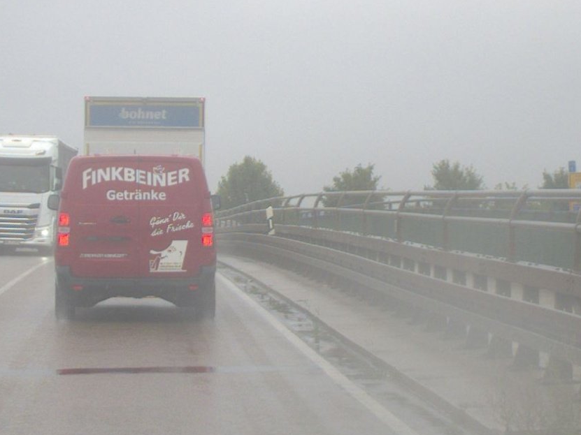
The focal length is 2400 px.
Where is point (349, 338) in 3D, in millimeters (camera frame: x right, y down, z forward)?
(607, 1241, 24846)

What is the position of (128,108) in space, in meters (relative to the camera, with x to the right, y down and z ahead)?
(-3.36, -2.25, 49.58)

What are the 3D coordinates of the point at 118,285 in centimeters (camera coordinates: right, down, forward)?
(-189, 74, 2634)

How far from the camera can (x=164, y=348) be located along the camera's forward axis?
86.5ft

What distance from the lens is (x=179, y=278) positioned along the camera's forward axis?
26.3 metres

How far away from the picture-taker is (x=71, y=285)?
26263 millimetres

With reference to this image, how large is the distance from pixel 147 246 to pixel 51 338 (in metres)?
2.71

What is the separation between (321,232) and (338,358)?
21334 mm

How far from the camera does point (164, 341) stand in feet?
86.7

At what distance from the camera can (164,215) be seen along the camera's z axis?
26304 mm

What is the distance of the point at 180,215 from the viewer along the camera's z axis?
26.3m

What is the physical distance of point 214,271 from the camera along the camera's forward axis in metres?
26.4

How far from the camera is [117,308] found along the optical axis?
2632 centimetres

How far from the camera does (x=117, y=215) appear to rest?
1036 inches
